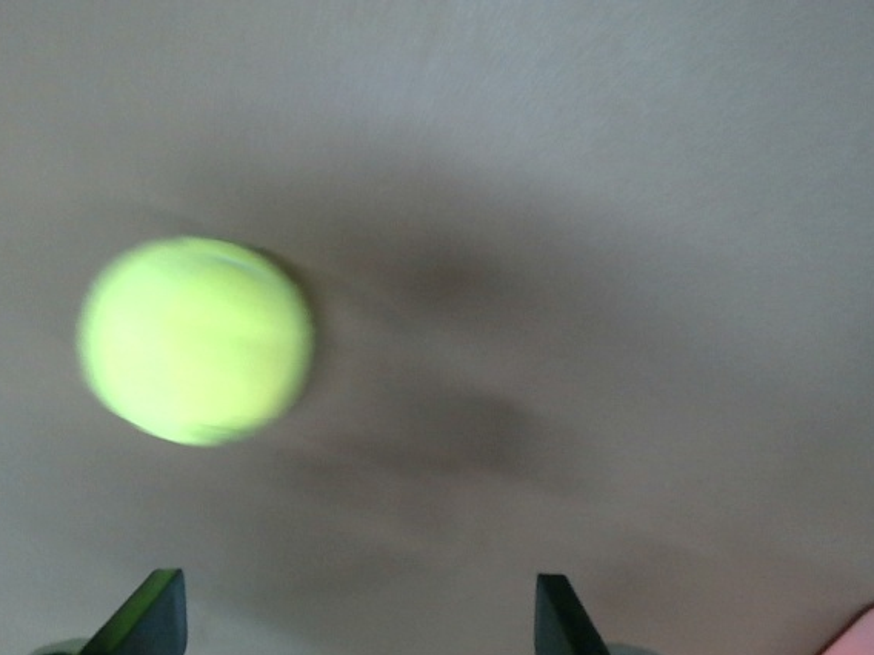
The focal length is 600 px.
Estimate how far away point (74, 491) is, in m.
0.262
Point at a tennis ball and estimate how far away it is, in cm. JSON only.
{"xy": [194, 331], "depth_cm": 20.3}
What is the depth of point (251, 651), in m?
0.290
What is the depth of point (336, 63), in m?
0.184
